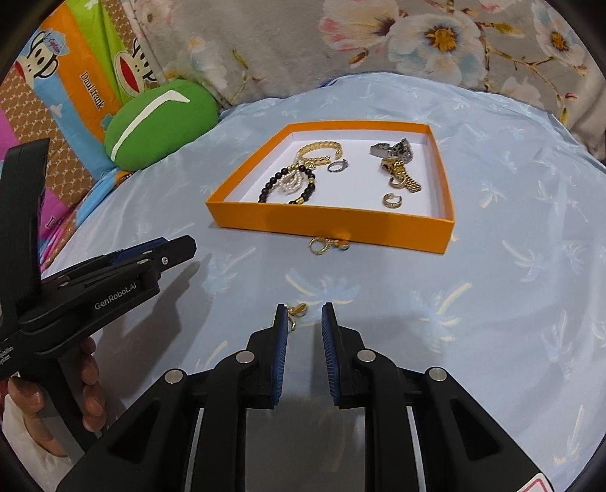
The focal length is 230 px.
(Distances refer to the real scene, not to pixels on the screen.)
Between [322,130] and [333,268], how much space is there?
0.789 ft

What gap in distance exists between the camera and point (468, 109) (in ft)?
0.922

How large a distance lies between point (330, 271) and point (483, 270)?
0.115 m

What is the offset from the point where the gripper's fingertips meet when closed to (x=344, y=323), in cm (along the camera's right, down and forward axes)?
(2.2, 0.4, 0.6)

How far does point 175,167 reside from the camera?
40.3 cm

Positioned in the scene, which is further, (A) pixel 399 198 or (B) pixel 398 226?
(A) pixel 399 198

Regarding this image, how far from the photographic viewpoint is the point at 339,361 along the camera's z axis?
0.077 m

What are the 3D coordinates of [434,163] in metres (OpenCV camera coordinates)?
(0.140, -0.099, 0.212)

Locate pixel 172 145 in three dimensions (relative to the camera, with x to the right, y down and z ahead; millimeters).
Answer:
(-343, -283, 490)

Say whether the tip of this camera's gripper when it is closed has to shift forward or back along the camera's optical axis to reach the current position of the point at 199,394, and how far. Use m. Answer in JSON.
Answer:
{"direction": "back", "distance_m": 0.066}

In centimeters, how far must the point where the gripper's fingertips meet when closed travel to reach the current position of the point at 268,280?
5.1

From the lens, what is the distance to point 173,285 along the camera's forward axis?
0.605ft

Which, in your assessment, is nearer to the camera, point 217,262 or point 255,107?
point 217,262

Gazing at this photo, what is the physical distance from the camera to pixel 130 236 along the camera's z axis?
263mm

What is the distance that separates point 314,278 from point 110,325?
0.206 m

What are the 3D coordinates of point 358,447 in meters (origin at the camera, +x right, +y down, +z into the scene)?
(0.027, 0.096, 0.085)

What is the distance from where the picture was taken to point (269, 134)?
37.2 centimetres

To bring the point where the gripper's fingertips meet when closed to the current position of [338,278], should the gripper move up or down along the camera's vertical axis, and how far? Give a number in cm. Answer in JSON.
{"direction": "up", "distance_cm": 2.0}

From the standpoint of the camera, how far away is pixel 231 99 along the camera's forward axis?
1.770 ft

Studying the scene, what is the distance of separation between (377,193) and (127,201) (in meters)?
0.448

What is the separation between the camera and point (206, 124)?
1.709 ft

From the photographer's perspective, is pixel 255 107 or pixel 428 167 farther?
pixel 255 107

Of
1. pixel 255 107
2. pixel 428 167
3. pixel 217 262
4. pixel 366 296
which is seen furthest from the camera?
pixel 255 107

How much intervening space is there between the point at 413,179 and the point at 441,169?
0.041 metres

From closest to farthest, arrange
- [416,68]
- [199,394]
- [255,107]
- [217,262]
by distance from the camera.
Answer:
[199,394]
[217,262]
[416,68]
[255,107]

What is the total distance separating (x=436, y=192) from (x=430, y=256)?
80 mm

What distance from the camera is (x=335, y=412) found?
0.101m
